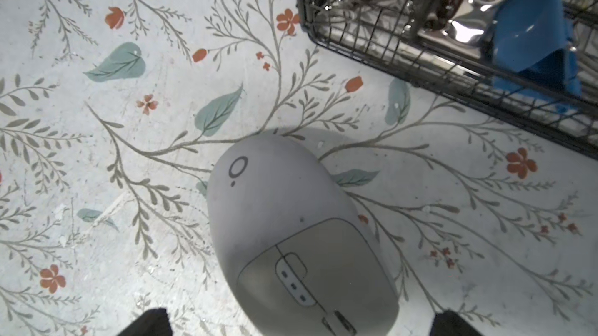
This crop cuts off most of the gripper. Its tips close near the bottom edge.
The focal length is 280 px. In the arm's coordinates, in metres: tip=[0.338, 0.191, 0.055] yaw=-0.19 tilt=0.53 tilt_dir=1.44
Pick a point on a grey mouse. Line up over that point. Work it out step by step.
Grey mouse: pixel (301, 254)
Where the gripper would land: (306, 307)
Error right in the image ≈ -0.003 m
Error up in the image ≈ 0.020 m
Image right, in the arm's axes = (cos(yaw), sin(yaw)) = (cos(-0.19), sin(-0.19)) = (0.982, -0.189)
Image up, in the arm's axes = (-sin(yaw), cos(yaw)) = (0.189, 0.982)
Move = error right × image right + error up × image up = -0.003 × (0.982, -0.189) + 0.020 × (0.189, 0.982) = (0.001, 0.020) m
Goal = tip + move = (0.338, 0.191) + (0.001, 0.020) = (0.339, 0.211) m
Distance to move = √(0.001² + 0.020²) = 0.02002 m
Lined up to begin with (within 0.02 m)? 0.02002 ≥ 0.02, so no
